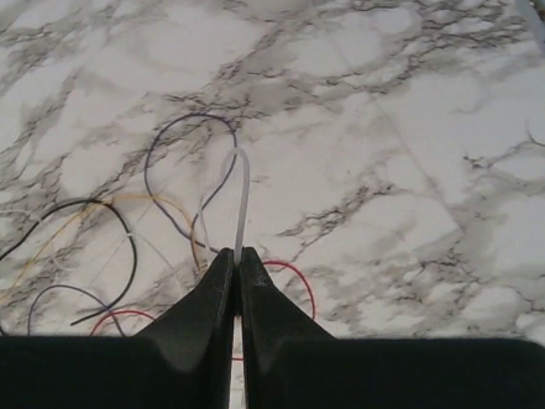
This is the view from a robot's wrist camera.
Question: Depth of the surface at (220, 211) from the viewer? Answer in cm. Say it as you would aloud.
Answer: Forty-two centimetres

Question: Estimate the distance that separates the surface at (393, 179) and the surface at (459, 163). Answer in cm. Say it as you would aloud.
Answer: Five centimetres

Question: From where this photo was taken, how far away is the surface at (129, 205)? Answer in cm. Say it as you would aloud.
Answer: Forty-two centimetres

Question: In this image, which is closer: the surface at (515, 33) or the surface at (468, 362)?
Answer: The surface at (468, 362)

